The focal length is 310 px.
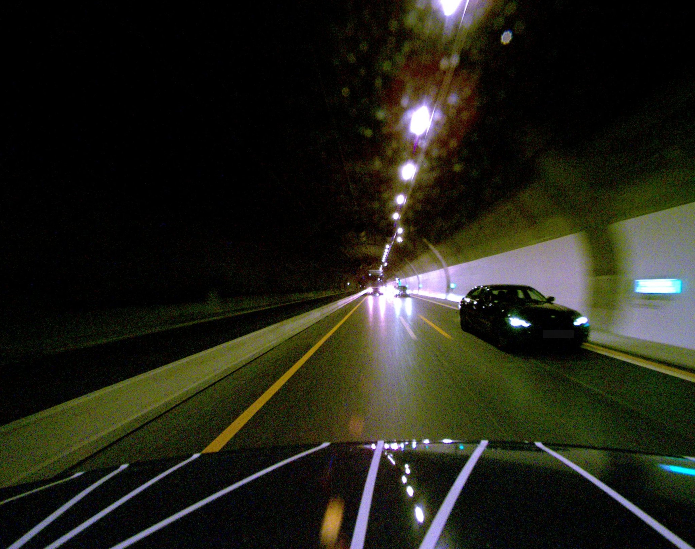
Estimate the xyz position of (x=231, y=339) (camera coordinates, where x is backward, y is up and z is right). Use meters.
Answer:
(-10.62, -2.18, -3.76)

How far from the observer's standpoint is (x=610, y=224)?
755 cm

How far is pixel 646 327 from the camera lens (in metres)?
6.53

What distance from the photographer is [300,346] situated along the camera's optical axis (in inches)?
347

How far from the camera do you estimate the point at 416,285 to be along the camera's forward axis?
52.2m

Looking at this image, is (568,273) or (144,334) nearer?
(568,273)

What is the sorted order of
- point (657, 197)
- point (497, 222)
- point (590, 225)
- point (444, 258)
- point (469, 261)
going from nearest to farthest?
point (657, 197) → point (590, 225) → point (497, 222) → point (469, 261) → point (444, 258)

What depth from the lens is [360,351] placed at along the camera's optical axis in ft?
24.8

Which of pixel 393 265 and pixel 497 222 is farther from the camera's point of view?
pixel 393 265

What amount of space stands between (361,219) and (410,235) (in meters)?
5.19

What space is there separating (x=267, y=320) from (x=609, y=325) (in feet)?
46.5

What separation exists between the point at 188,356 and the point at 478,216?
1366cm

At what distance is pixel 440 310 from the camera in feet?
60.7

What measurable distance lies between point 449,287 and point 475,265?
8.61 meters

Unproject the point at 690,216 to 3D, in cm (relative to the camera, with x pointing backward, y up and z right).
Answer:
(-549, 118, 696)

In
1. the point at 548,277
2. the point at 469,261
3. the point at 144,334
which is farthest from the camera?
the point at 469,261

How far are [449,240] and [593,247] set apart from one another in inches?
549

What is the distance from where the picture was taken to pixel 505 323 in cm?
755

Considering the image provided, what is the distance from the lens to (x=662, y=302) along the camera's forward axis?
6194mm

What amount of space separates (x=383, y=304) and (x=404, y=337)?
15.0 m

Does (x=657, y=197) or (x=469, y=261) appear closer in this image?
(x=657, y=197)

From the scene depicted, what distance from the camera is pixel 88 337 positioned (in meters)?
11.5

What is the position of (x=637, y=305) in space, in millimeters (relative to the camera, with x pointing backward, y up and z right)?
(-6878, -765, 7317)
